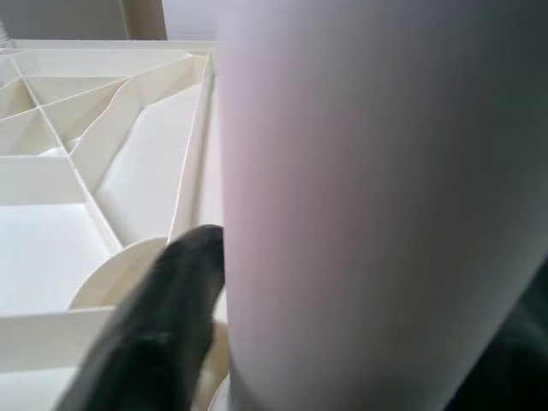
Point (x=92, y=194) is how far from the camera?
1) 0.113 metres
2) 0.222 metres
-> 2
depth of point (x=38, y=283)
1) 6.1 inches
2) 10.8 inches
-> 1
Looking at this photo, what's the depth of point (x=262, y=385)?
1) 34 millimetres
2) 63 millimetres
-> 2
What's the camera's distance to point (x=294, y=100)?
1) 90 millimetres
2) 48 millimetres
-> 2
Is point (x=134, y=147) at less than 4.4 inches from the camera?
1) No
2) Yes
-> 1
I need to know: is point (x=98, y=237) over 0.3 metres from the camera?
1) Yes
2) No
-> 2
